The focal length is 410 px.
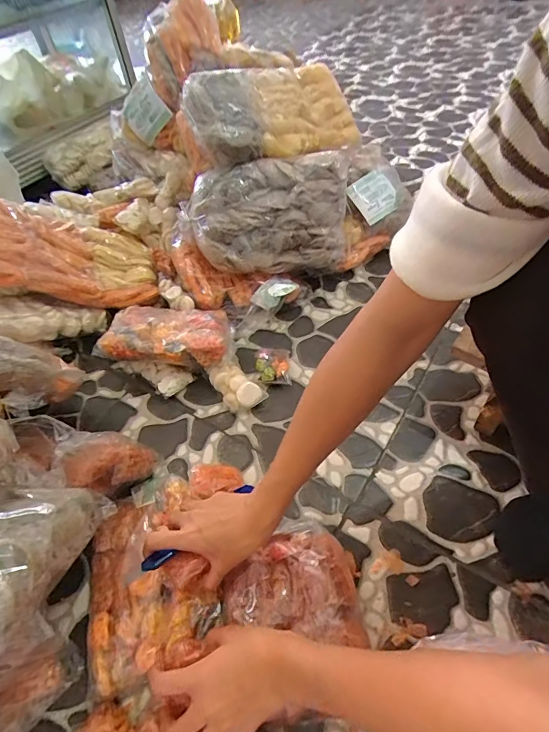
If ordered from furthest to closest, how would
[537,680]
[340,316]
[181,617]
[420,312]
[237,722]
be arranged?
1. [340,316]
2. [181,617]
3. [237,722]
4. [420,312]
5. [537,680]

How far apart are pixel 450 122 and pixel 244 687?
1299mm

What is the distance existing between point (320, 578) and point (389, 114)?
122.9 centimetres

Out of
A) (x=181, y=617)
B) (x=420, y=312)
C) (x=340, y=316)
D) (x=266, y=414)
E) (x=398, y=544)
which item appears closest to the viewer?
(x=420, y=312)

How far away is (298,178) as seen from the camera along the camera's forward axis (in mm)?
675

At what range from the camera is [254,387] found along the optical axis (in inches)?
24.49

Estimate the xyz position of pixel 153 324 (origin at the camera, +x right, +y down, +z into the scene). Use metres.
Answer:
(-0.195, -0.066, 0.653)

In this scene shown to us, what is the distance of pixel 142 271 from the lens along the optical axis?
0.76 meters

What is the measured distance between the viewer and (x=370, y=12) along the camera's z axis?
1.66 metres

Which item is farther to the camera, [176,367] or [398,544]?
[176,367]

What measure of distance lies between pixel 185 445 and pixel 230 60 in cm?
66.9

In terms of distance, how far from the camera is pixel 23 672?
0.40 metres

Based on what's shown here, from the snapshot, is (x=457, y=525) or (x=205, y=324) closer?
(x=457, y=525)

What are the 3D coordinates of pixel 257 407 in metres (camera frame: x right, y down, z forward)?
(-0.026, 0.064, 0.620)

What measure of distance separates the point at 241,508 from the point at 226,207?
0.49m

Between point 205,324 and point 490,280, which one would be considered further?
point 205,324

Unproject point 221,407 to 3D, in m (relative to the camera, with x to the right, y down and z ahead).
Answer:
(-0.083, 0.066, 0.635)

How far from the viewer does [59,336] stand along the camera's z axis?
674 mm

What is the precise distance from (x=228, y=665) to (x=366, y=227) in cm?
73.2

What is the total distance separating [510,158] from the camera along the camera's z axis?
20.4 cm

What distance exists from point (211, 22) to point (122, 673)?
0.93 meters

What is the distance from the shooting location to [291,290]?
725 mm

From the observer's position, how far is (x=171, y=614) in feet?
1.39
